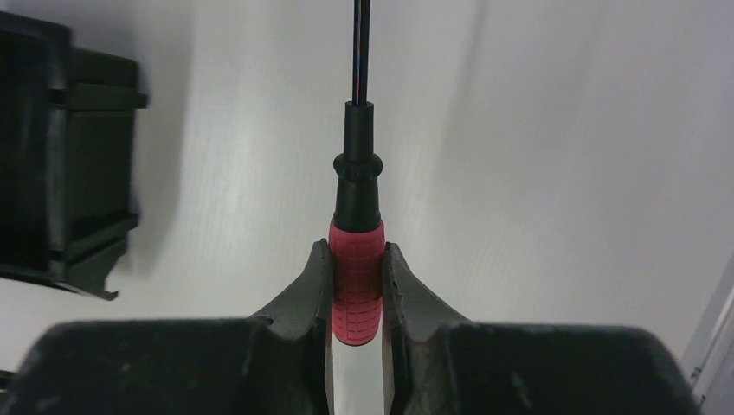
Please report the distance between the lens and the surface at (232, 313). I need it in cm. No need to be exact. Format: JSON -> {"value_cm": 31}
What's the depth to the surface at (93, 309) (cm)? No need to be exact. Format: JSON -> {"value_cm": 31}
The surface at (232, 313) from the surface at (431, 147), distance (cm)? No need to be exact. Format: JSON -> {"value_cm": 21}
Estimate how far the surface at (254, 298) lies from the surface at (196, 118) in the physical scene. I need it in cm. No need to be exact. Format: JSON -> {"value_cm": 15}
Could you check if the surface at (254, 298) is closer to the camera than 14 centimetres? Format: JSON -> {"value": false}
Tell me the distance from the viewpoint to the surface at (196, 118). I need it in cm. No need to be exact. Format: JSON -> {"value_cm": 27}
If you stretched a string from the surface at (93, 309) straight to the surface at (18, 155), how long would it be (cm)? No need to be exact. Format: JSON -> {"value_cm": 13}
